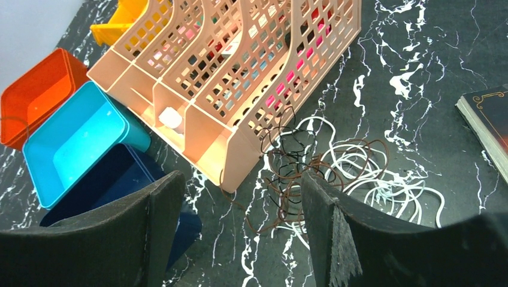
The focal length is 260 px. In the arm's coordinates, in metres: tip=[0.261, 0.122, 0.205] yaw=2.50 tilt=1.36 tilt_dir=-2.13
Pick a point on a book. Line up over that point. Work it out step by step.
Book: at (482, 106)
Where the gripper would land: (303, 228)
Offset right in the picture ≈ 0.213 m
Offset up in the picture ≈ 0.113 m
Picture right, in the arm's axes = (cos(yaw), sin(yaw)) = (cos(2.50), sin(2.50)) = (-0.801, 0.598)
Picture up, in the arm's axes = (-sin(yaw), cos(yaw)) = (-0.598, -0.801)
Move = offset right × picture right + offset up × picture up = 0.213 × (-0.801, 0.598) + 0.113 × (-0.598, -0.801) = (-0.238, 0.037) m
New position = tip + move = (0.261, 0.122) + (-0.238, 0.037) = (0.023, 0.159) m
Length of the move = √((-0.238)² + 0.037²) = 0.241 m
Already lined up (within 0.02 m)? 0.241 ≥ 0.02, so no
